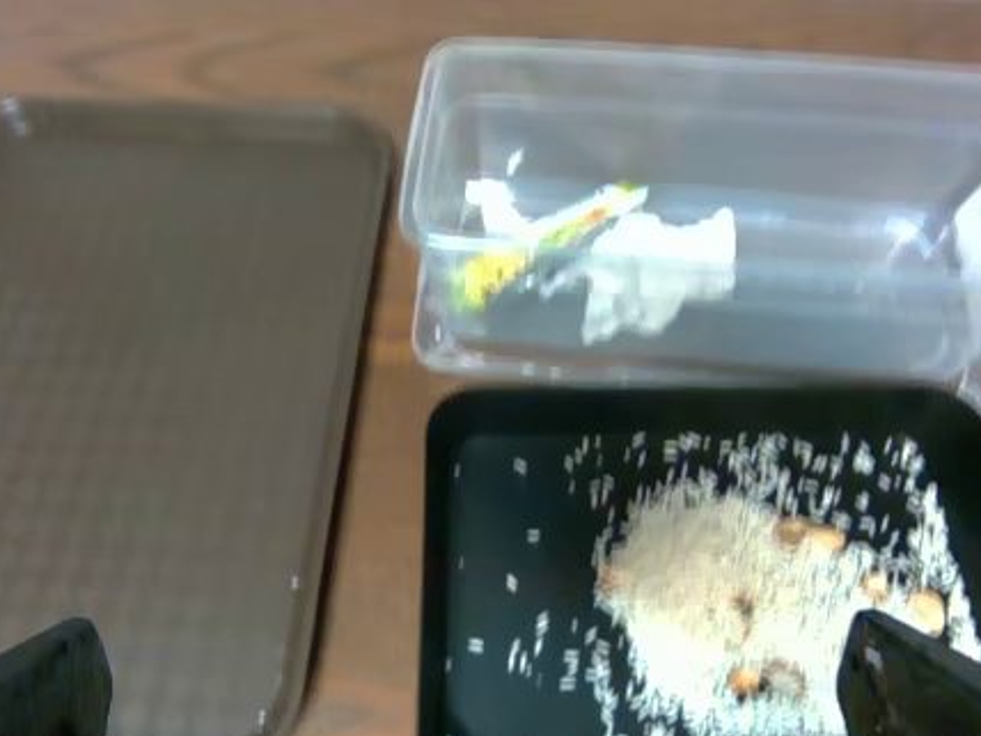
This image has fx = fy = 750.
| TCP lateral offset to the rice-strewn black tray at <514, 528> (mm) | right by 26 |
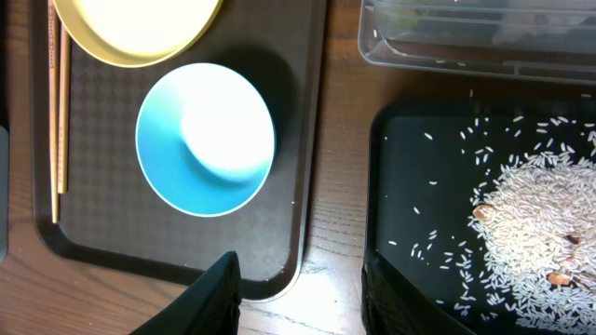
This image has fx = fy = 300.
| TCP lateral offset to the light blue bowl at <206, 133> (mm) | left by 84 |
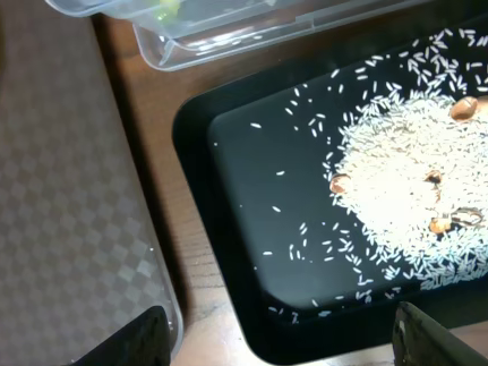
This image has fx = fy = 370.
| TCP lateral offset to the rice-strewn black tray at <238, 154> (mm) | left by 27 |
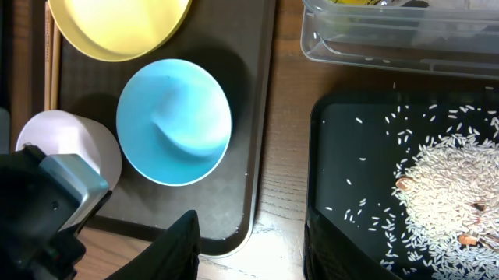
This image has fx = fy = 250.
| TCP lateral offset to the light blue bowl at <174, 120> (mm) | left by 84 |
